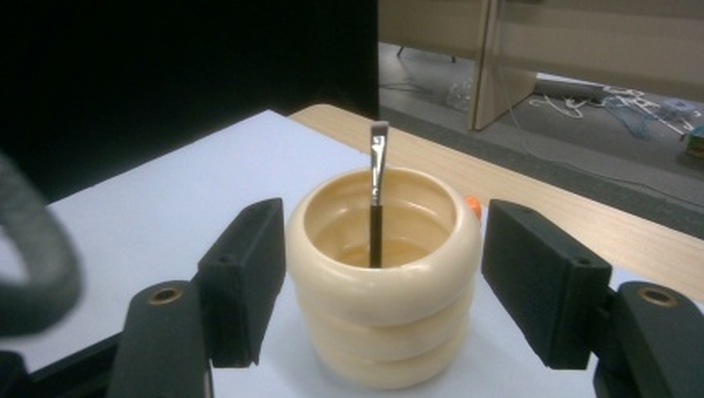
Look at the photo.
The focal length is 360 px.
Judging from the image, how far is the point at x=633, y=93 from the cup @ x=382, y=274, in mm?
2470 mm
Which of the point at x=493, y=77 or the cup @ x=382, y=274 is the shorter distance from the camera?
the cup @ x=382, y=274
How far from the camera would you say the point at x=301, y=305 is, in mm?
200 mm
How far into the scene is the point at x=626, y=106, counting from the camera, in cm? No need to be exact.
188 cm
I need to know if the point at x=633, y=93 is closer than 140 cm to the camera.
no
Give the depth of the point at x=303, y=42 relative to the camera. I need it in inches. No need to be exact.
41 in
